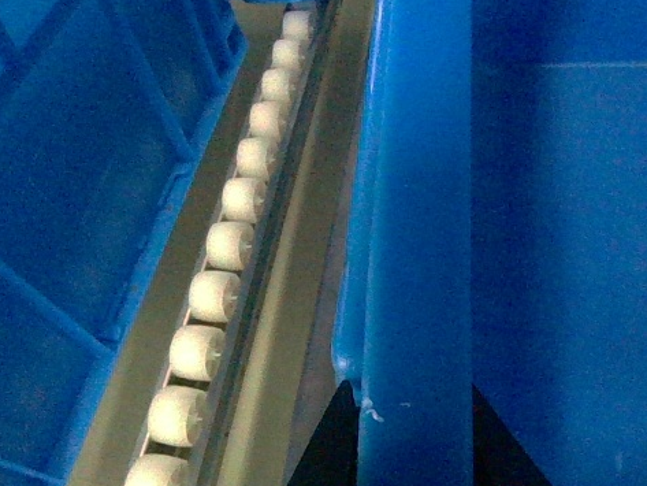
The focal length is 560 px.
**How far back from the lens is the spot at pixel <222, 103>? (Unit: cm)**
I'd say 41.6 centimetres.

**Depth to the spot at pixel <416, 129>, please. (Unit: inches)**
Close to 3.6 inches.

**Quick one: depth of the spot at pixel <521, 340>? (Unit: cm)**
It's 22.6 centimetres away.

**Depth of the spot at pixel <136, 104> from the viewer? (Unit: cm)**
About 31.8 centimetres.

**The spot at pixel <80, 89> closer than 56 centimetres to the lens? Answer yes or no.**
yes

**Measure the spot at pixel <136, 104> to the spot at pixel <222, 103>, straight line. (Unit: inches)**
I get 4.2 inches.

